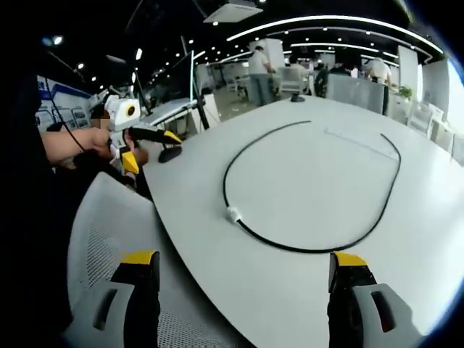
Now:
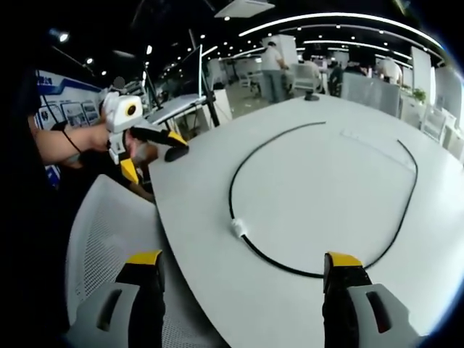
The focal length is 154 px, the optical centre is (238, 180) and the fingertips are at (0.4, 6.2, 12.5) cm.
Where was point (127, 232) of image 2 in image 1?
[127, 228]
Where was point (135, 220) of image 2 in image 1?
[134, 217]
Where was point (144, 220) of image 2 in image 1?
[142, 216]
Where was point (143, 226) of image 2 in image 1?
[142, 222]
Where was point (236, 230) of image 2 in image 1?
[232, 215]
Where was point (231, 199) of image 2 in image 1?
[225, 190]
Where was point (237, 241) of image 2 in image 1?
[233, 225]
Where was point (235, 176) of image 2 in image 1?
[228, 171]
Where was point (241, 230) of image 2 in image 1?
[236, 215]
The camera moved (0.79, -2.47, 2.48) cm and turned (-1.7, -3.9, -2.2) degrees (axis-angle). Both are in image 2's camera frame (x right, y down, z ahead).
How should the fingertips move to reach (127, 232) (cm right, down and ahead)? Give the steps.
Same point in image 1: (127, 228)
Lens distortion: too large to triangulate
Estimated depth: about 22.5 cm
Right of the camera: about -21.2 cm
Down from the camera: about 10.0 cm
From the fingertips = (right, down, depth) - fingertips = (-21.2, 10.0, 22.5) - (0.4, 6.2, 12.5) = (-21.6, 3.8, 10.0) cm
Is that point where the fingertips would close? no
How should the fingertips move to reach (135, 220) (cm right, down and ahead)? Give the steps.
Same point in image 1: (134, 217)
Lens distortion: too large to triangulate
Estimated depth: about 26.3 cm
Right of the camera: about -21.7 cm
Down from the camera: about 8.5 cm
From the fingertips = (right, down, depth) - fingertips = (-21.7, 8.5, 26.3) - (0.4, 6.2, 12.5) = (-22.1, 2.3, 13.8) cm
Is that point where the fingertips would close? no
